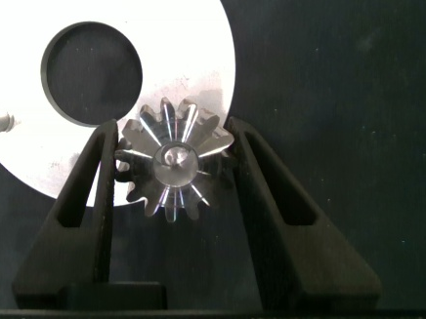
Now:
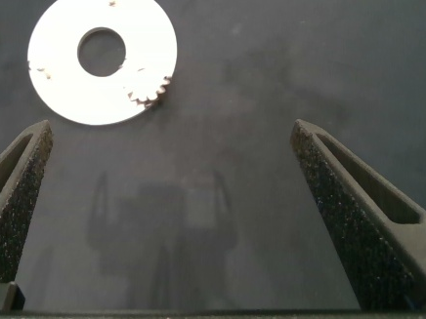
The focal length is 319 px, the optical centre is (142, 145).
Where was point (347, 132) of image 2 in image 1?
out of view
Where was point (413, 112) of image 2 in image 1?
out of view
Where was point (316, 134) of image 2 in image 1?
on the gripper
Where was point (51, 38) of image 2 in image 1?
out of view
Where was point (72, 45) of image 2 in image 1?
[35, 61]
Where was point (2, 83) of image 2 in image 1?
out of view
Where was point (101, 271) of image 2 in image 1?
out of view
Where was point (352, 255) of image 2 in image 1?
on the gripper
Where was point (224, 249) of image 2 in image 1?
out of view
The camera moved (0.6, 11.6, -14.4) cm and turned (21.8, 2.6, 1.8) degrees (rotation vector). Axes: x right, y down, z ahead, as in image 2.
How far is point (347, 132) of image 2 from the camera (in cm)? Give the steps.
Match in image 1: out of view, so can't triangulate
Depth ≈ 28.1 cm
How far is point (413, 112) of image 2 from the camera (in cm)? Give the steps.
Match in image 1: out of view, so can't triangulate
Depth ≈ 27.9 cm
